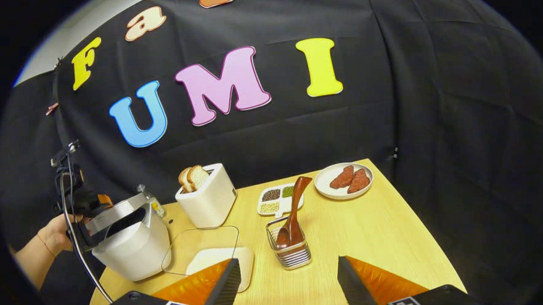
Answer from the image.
What's the straight distance from the spot at pixel <300, 269> over to the brown wooden spoon at pixel <293, 219>? Report lengths in centimeters. Leave out the unit.

13.5

Find the distance between the spot at pixel <396, 114> and the camera. Report lengths in centimeters. Leave out the unit.

82.2

As seen in the photo, which lies farther from the camera: the brown wooden spoon at pixel <293, 219> or the spot at pixel <217, 230>?

spot at pixel <217, 230>

Could you tell me how far apart the wooden table at pixel <384, 236> and the spot at pixel <318, 247> really are? Report lengths in centimeters. Leave out the unit.

16.0

Give me the depth of the wooden table at pixel <384, 236>. Report lengths in centimeters. Leave out the unit.

36.3

Is the spot at pixel <269, 277> nearer than 70 centimeters to the camera or not?

Yep

Looking at this photo, would you say the spot at pixel <300, 269> is nearer to the camera than the spot at pixel <262, 96>?

Yep

